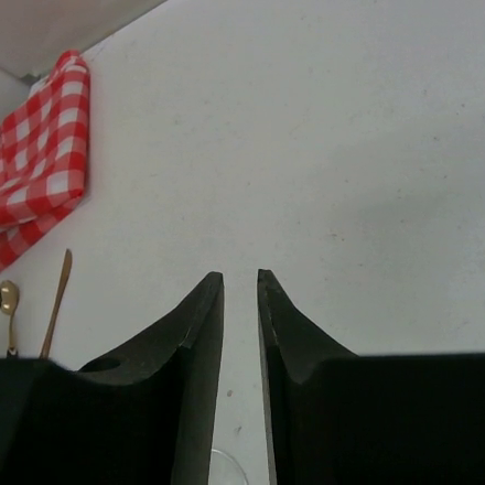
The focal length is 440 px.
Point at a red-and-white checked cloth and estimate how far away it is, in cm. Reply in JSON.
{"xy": [41, 159], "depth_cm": 60.9}
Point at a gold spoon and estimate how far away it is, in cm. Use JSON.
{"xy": [7, 292], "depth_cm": 57.6}
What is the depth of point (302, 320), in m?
0.10
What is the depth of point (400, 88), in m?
0.33
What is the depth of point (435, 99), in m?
0.31
